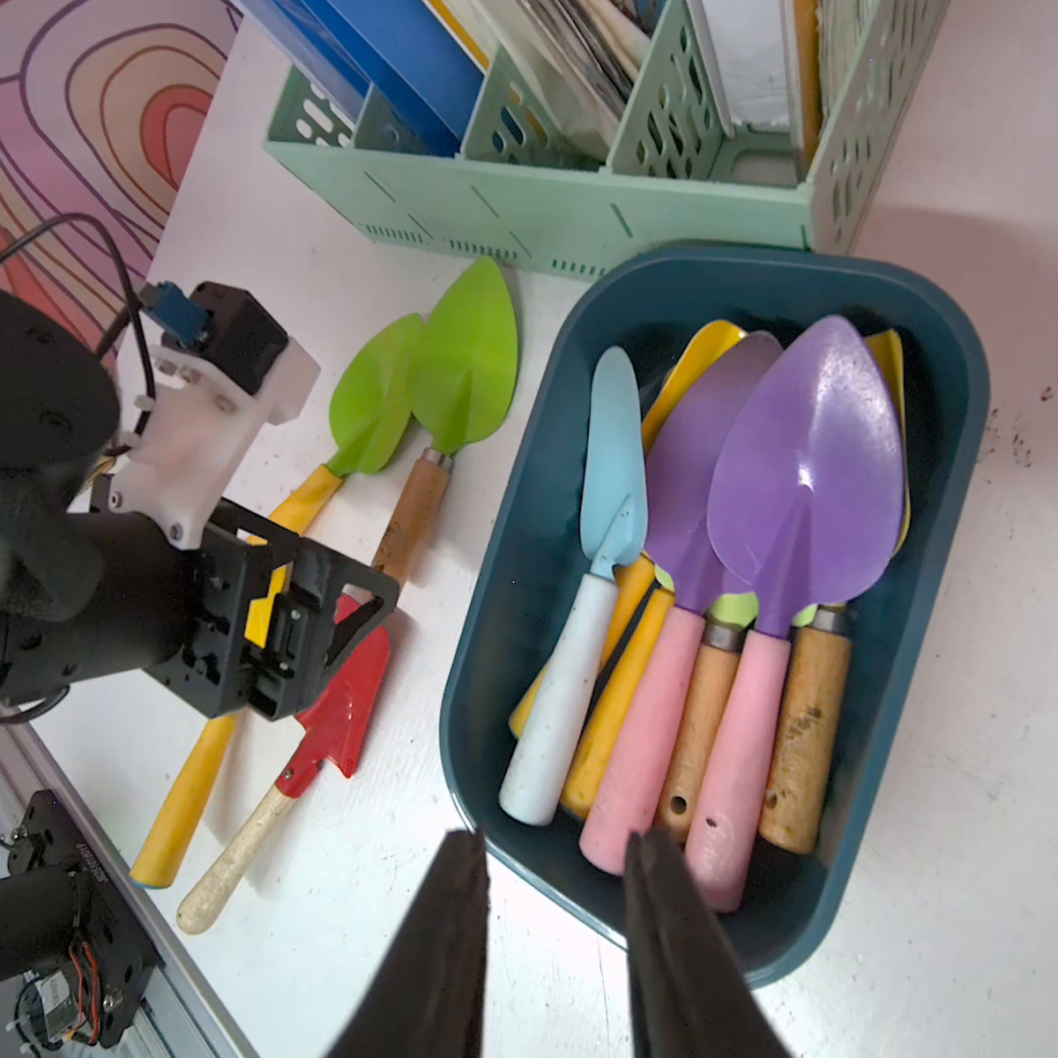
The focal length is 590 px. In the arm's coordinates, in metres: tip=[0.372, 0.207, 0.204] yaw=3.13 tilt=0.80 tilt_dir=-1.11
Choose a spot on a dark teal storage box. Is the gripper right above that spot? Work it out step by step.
Dark teal storage box: pixel (511, 549)
Spot straight below the gripper: (739, 756)
Offset right in the picture ≈ -0.095 m
Offset up in the picture ≈ 0.081 m
Picture right, in the arm's axes = (cos(yaw), sin(yaw)) = (cos(3.13), sin(3.13)) = (-1.000, 0.012)
Picture up, in the arm's axes = (-sin(yaw), cos(yaw)) = (-0.012, -1.000)
Move = offset right × picture right + offset up × picture up = -0.095 × (-1.000, 0.012) + 0.081 × (-0.012, -1.000) = (0.094, -0.082) m
Target = tip + move = (0.372, 0.207) + (0.094, -0.082) = (0.466, 0.125) m
Length of the move = √(0.094² + (-0.082)²) = 0.125 m
Lined up (within 0.02 m)? 0.125 ≥ 0.02, so no
